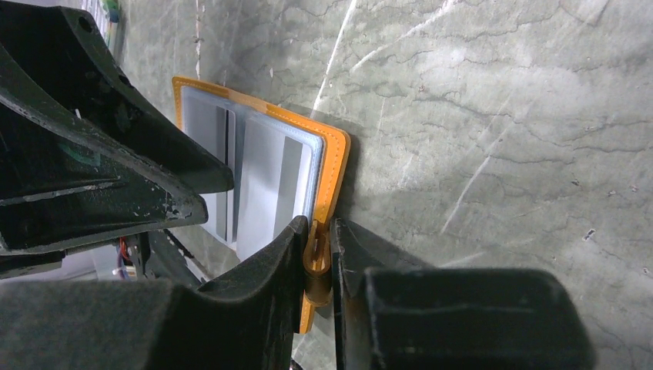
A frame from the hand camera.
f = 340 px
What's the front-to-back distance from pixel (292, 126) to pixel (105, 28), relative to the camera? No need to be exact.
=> about 167 millimeters
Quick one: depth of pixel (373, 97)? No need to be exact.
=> about 129 millimeters
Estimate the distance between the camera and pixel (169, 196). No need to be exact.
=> about 147 millimeters
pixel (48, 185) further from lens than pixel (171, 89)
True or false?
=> false
